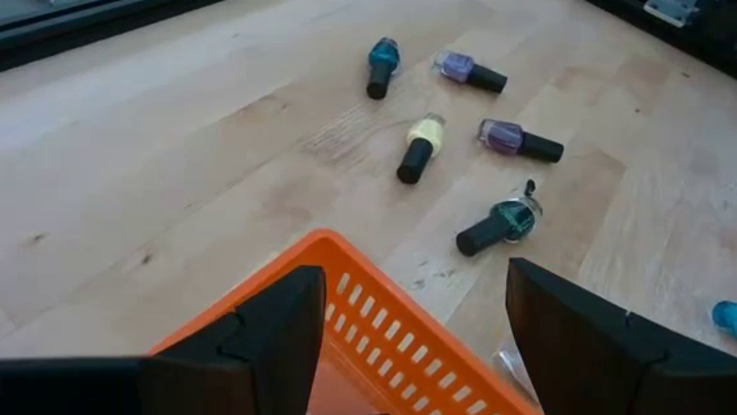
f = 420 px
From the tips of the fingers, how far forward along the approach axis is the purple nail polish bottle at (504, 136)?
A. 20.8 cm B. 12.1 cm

A

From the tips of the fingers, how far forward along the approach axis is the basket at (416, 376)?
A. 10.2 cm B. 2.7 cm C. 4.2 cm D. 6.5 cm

C

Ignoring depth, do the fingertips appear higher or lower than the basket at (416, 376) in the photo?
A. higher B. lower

A

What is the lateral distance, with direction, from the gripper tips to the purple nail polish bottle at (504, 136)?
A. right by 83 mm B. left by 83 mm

A

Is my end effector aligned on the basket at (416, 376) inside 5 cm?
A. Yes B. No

B

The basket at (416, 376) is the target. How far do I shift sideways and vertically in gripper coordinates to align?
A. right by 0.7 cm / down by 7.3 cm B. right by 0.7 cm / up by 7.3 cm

A

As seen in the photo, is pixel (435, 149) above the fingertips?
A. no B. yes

B

